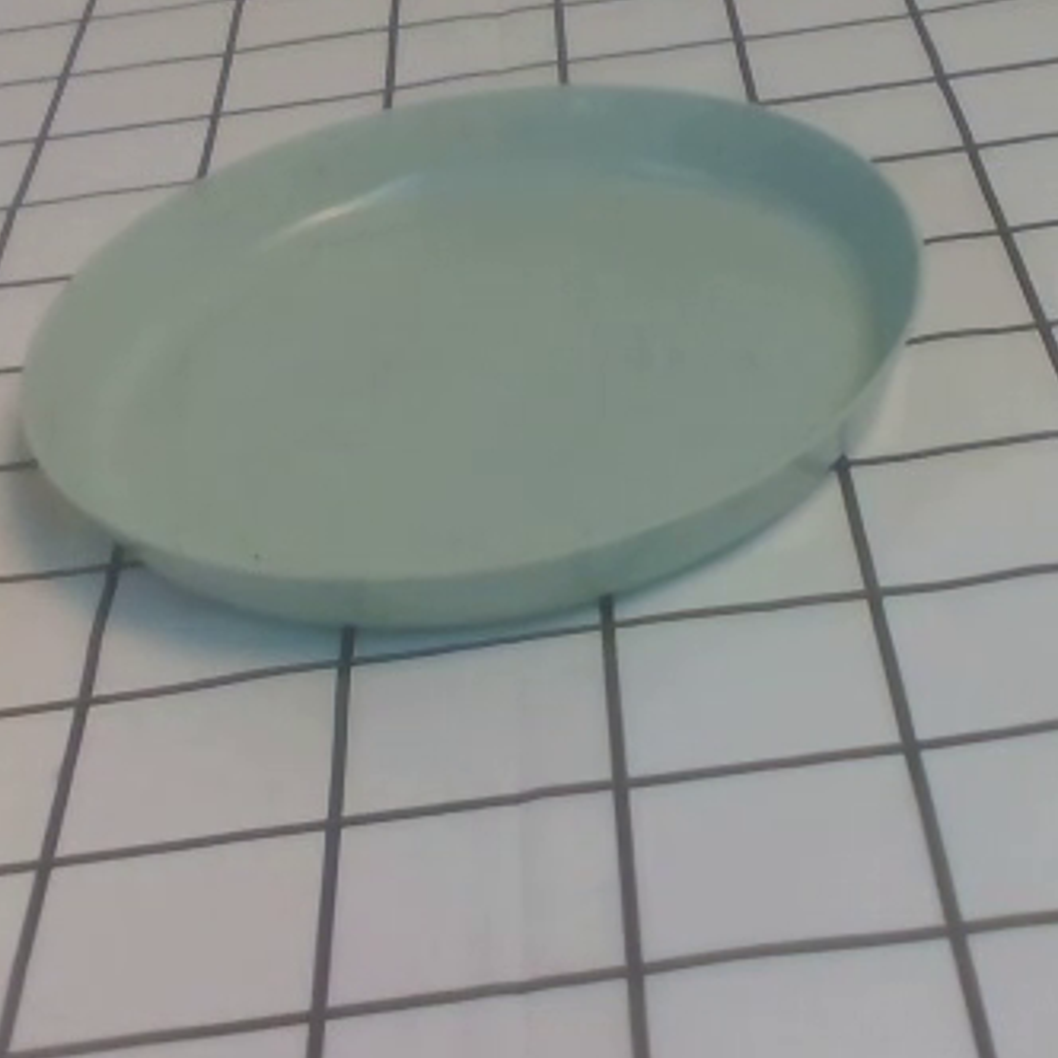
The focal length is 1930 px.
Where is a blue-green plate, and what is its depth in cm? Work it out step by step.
Location: (473, 358)
Endpoints: (23, 416), (912, 305)
Size in the image = √((912 − 23)² + (416 − 305)²) = 896 px
True size ≈ 18.2 cm
Distance from the camera = focal length × true size ÷ size in the image = 1930 × 18.2 ÷ 896 = 39.2 cm
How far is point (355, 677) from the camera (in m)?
0.352
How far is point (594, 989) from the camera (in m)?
0.292
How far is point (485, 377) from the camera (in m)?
0.412
